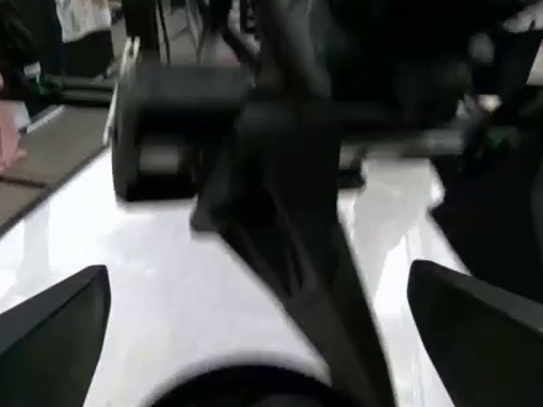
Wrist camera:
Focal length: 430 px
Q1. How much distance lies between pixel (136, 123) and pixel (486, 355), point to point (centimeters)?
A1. ~9.6 cm

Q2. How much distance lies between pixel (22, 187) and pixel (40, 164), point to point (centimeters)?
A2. ~26.9 cm

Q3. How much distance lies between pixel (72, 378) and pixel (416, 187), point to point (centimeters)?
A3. ~45.9 cm

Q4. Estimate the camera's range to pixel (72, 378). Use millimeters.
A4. ~82 mm

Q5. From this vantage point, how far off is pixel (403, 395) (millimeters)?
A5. ~272 mm

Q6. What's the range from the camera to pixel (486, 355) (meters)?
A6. ~0.084 m

